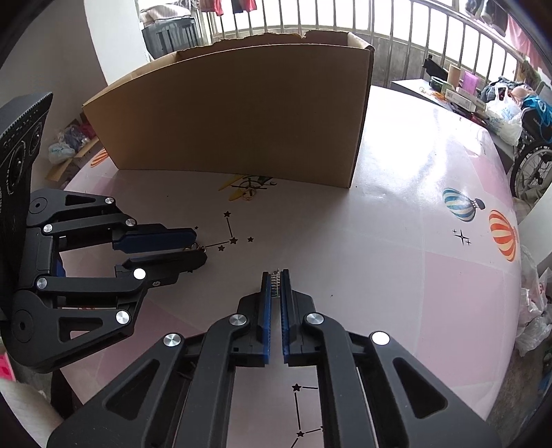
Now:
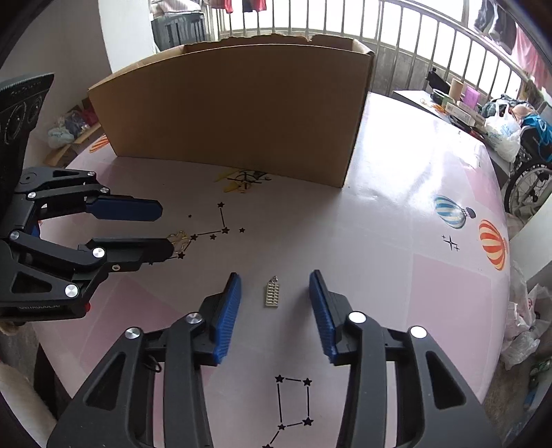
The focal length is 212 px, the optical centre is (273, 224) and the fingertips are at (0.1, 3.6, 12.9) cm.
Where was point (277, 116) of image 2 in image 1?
[280, 119]
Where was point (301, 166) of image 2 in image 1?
[306, 169]
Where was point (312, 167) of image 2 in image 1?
[318, 169]
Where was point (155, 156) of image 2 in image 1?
[156, 167]
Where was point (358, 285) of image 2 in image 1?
[372, 288]
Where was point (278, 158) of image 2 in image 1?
[282, 161]
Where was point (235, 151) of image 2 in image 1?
[238, 157]
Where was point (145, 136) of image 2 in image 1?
[145, 148]
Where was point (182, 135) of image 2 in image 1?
[183, 144]
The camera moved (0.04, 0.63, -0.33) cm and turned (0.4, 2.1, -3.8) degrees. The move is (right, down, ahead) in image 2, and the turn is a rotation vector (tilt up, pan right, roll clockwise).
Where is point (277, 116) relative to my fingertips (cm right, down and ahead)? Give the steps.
Match in image 1: (280, 119)
Lens distortion: small
With the camera's turn undone = (280, 119) rotated by (-0.4, -2.1, 3.8) degrees = (279, 121)
Disparity in y = 121 - 116 = 5 px, too small to triangulate
Depth ≈ 13.6 cm
Right of the camera ≈ 0.3 cm
Down from the camera ≈ -7.6 cm
From the fingertips = (right, down, depth) - fingertips = (0.3, -7.6, 13.6) - (0.1, 3.6, 12.9) = (0.2, -11.2, 0.7) cm
If I closed now, would that point be between the fingertips? no
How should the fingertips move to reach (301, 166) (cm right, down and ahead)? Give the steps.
Match in image 1: (306, 169)
Lens distortion: small
With the camera's turn undone = (306, 169) rotated by (-0.4, -2.1, 3.8) degrees = (302, 173)
Disparity in y = 173 - 166 = 7 px, too small to triangulate
Depth ≈ 16.9 cm
Right of the camera ≈ 2.3 cm
Down from the camera ≈ -4.8 cm
From the fingertips = (right, down, depth) - fingertips = (2.3, -4.8, 16.9) - (0.1, 3.6, 12.9) = (2.2, -8.4, 4.0) cm
If I closed now, would that point be between the fingertips? no
